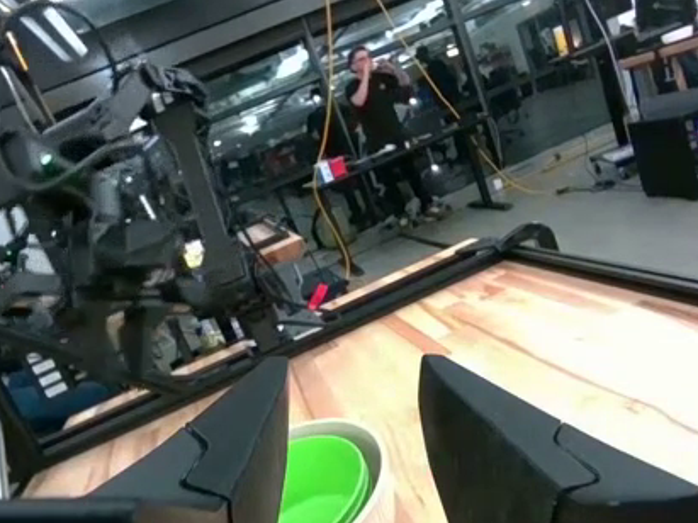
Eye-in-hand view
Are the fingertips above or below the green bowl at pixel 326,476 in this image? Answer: above
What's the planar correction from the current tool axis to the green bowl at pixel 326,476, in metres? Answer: 0.002 left / 0.189 down
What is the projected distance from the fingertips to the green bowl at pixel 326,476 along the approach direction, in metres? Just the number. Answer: 0.210
